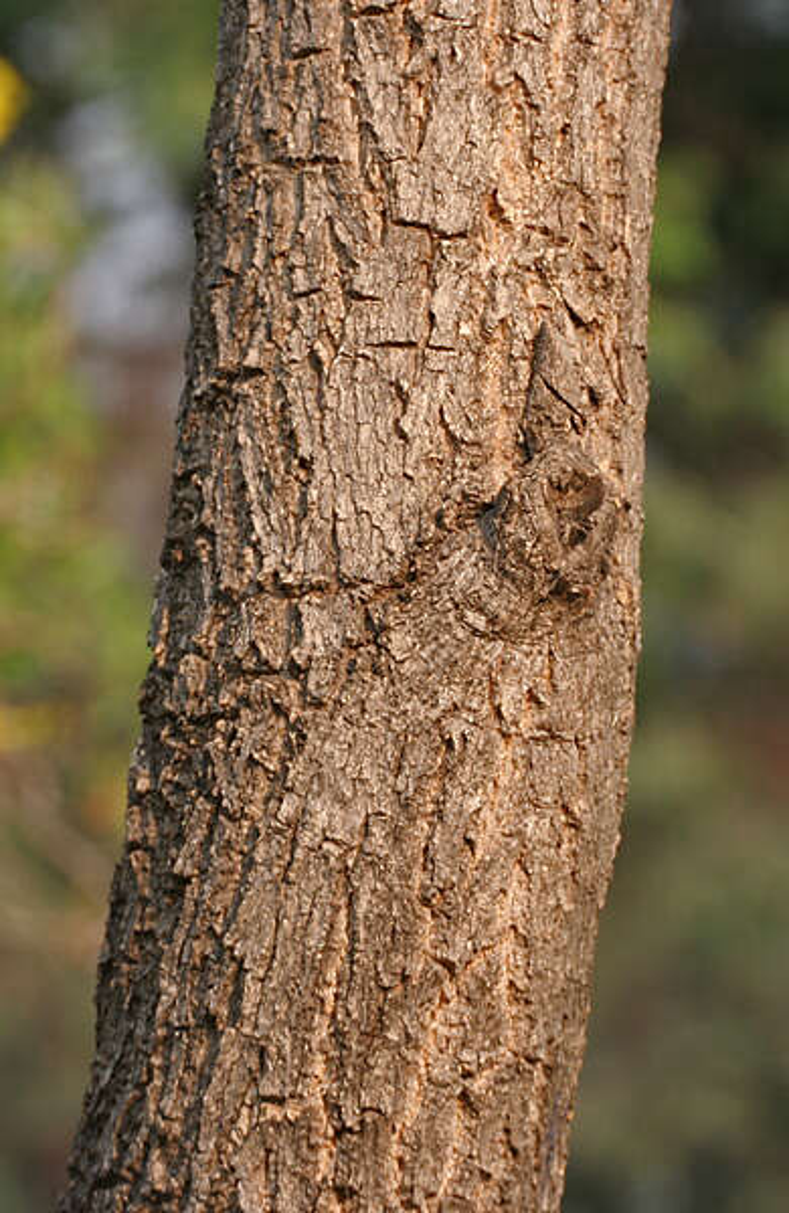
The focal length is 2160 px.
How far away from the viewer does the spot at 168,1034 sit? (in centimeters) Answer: 97.1
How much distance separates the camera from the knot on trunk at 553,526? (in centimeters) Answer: 98.1
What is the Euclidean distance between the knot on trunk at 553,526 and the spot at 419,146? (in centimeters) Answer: 18.6
